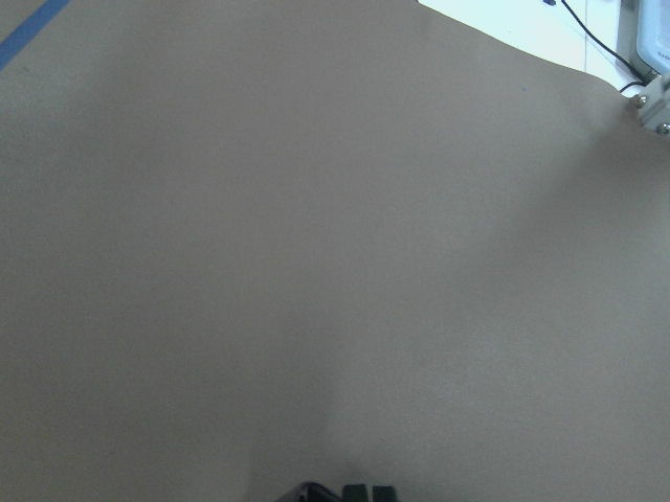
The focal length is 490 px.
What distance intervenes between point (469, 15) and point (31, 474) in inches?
22.67

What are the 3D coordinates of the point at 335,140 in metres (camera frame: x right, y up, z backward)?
(0.000, 0.064, -0.277)

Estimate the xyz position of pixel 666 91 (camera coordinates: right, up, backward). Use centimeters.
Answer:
(22.9, 11.2, -33.3)

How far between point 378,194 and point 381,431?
12.4cm

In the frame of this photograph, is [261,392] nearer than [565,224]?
Yes

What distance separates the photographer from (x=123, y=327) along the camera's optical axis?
0.664 feet

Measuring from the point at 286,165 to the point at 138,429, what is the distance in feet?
0.475

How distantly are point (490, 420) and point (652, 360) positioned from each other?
11.4 centimetres

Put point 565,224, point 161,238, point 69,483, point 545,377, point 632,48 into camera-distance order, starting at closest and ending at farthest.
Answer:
point 69,483
point 161,238
point 545,377
point 565,224
point 632,48

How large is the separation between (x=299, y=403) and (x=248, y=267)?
67mm

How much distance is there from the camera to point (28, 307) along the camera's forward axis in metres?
0.196

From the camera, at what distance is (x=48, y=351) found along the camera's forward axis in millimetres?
191

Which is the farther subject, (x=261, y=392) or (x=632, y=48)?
(x=632, y=48)

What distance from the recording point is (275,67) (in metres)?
0.289

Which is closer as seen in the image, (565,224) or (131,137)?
(131,137)

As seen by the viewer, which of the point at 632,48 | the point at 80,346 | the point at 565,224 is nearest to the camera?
the point at 80,346

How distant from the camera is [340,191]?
26.2 cm

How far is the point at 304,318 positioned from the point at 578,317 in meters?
0.154

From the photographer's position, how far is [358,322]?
0.231m

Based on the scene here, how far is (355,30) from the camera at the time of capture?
32.3 centimetres

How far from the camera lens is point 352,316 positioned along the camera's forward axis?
0.232 meters

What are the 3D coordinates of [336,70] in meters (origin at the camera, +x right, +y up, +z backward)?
(0.001, 0.113, -0.302)

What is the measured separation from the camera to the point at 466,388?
0.231m
